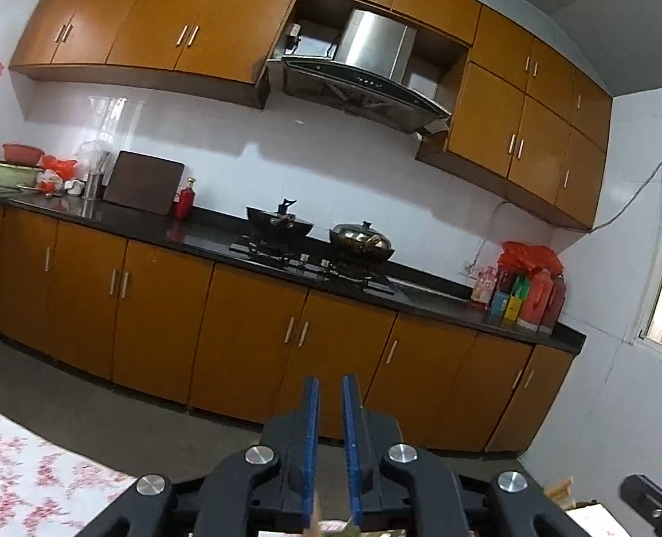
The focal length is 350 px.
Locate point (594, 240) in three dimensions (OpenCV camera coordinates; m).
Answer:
(1.585, -0.207, 1.697)

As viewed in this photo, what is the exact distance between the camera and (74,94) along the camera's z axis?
1563 millimetres

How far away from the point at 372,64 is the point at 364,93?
0.643ft

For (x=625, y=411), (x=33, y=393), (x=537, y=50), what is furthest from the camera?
(x=537, y=50)

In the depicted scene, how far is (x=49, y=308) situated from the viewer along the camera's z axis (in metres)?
1.21

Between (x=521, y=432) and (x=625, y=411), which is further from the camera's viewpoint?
(x=521, y=432)

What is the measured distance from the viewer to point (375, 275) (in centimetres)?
180.2

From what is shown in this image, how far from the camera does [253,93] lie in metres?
1.50

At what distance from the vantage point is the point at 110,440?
104.6 cm

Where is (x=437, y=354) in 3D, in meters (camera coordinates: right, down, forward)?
(0.473, 0.373, 1.483)

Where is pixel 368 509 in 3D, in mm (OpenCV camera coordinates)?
(8, 50, 61)

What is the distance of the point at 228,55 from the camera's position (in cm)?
133.4

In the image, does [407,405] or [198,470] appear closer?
[198,470]

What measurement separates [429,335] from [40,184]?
216.3cm

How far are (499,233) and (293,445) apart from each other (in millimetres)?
2245

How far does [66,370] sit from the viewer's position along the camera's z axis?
51.43 inches

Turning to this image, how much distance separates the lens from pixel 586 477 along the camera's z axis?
121.3cm

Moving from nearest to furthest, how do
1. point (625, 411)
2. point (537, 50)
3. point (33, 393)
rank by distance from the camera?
point (33, 393)
point (625, 411)
point (537, 50)

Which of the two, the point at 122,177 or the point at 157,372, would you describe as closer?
the point at 157,372

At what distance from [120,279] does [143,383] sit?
0.47 metres

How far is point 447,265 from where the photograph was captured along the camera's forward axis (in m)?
2.02

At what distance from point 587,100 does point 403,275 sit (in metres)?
1.67

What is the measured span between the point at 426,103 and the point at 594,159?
120.9 cm
